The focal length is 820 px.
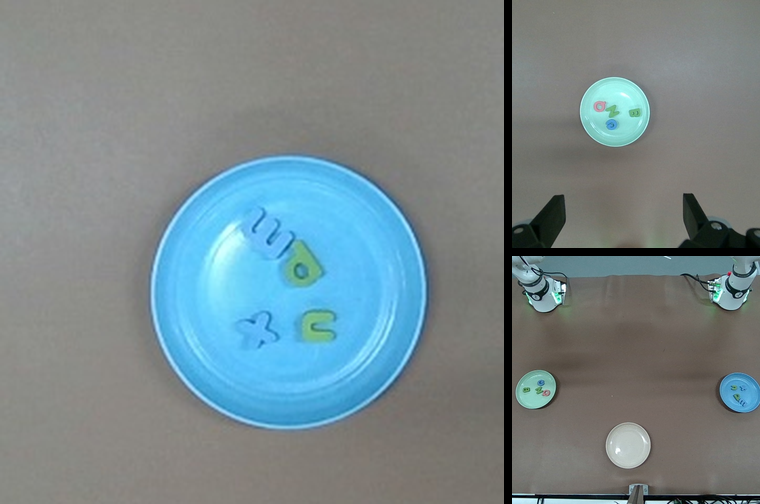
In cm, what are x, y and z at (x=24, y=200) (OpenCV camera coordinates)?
(-17.2, -3.8, 61.7)

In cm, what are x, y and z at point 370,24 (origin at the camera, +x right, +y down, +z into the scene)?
(8.5, -16.2, 60.7)

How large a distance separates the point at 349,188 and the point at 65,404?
27.2 centimetres

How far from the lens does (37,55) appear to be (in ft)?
2.007

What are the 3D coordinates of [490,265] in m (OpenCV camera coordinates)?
(0.178, 0.011, 0.614)

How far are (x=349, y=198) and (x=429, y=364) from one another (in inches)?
5.55

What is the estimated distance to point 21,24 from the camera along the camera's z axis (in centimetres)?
61.1

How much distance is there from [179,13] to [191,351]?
0.247m

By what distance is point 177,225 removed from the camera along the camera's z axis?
593 mm

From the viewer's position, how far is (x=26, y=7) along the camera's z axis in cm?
61.0

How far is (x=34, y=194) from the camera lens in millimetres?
617

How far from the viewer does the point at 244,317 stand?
24.20 inches

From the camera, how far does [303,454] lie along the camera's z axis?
623mm

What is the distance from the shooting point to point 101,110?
0.613 meters

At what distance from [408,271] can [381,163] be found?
84 mm

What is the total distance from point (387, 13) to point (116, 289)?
282mm

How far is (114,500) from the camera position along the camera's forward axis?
62.8cm

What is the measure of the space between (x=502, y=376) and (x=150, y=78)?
0.347m
